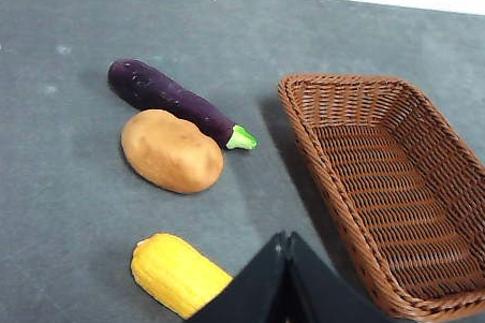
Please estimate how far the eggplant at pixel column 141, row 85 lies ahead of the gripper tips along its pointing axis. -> 37.2 centimeters.
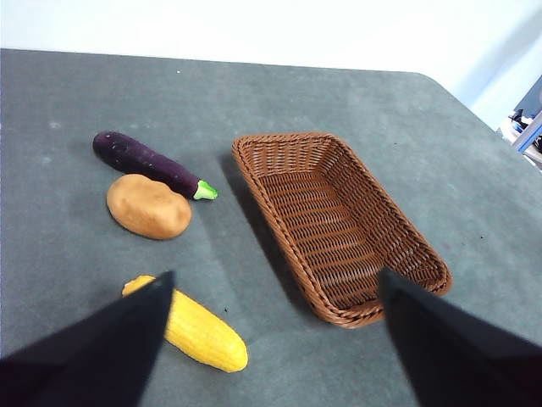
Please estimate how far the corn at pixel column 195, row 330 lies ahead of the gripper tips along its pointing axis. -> 17.4 centimeters.
